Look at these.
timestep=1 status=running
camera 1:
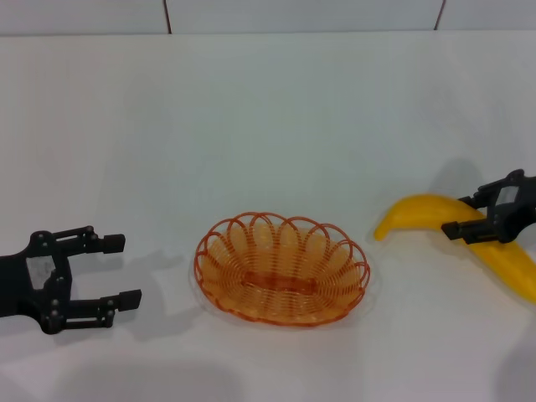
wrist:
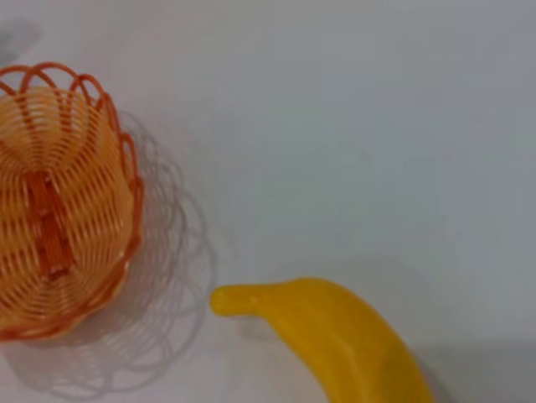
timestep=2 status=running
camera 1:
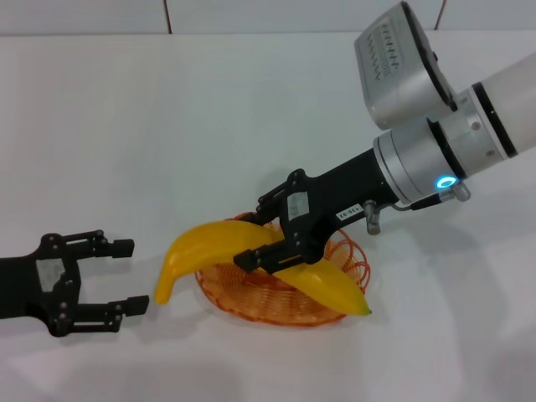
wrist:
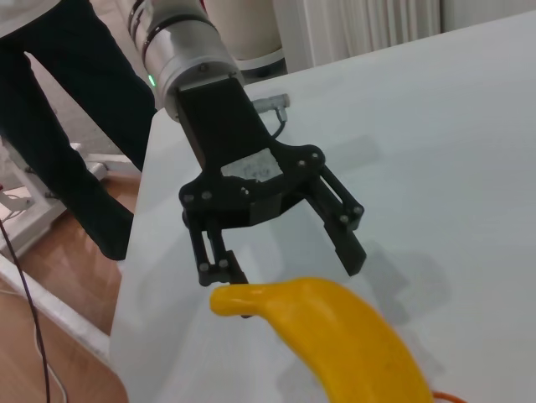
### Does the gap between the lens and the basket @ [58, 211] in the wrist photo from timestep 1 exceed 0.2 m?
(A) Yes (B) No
A

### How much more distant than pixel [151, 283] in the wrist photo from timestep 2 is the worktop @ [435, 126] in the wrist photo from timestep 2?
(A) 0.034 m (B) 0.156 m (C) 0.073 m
C

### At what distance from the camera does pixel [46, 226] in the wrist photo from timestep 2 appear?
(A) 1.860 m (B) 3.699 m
A

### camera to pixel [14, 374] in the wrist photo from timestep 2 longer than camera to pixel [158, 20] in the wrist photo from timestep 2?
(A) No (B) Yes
B

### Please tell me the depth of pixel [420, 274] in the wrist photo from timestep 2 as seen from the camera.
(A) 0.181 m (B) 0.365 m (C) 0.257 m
B

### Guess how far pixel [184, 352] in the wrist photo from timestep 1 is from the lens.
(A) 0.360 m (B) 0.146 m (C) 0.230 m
C

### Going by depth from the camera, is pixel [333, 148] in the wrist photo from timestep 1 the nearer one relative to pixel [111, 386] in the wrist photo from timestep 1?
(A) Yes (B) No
B

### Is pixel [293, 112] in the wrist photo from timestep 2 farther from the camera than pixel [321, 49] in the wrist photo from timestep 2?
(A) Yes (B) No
B

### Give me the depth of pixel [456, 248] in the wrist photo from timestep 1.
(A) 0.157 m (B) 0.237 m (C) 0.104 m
B

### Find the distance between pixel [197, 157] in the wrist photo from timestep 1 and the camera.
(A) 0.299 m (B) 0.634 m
A

